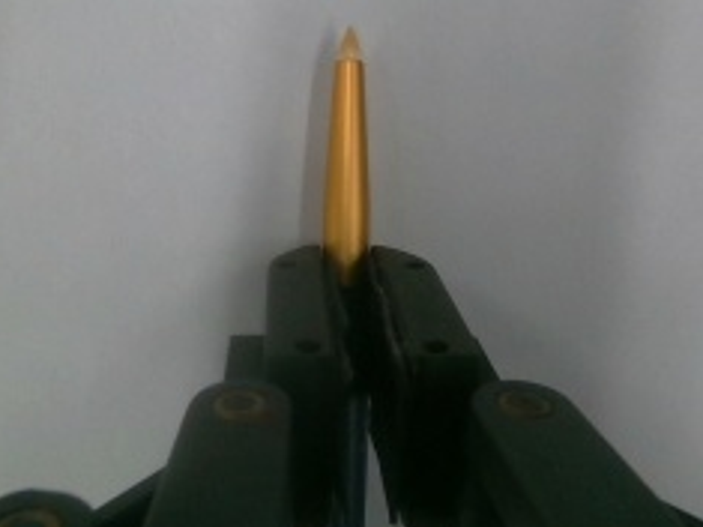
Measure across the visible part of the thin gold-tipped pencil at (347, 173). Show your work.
Physical span ≈ 4.1 cm
Endpoints: (347, 31), (347, 282)
Span in the image = 282 - 31 = 251 px
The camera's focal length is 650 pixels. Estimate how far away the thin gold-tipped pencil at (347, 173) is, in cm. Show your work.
Distance from the camera = focal length * physical span / span in the image = 650 * 4.1 / 251 = 10.6 cm
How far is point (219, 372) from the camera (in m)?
0.11
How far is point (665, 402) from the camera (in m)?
0.12
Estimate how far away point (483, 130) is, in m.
0.11
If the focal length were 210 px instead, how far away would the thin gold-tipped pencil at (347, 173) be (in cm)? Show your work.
Distance from the camera = focal length * physical span / span in the image = 210 * 4.1 / 251 = 3.4 cm
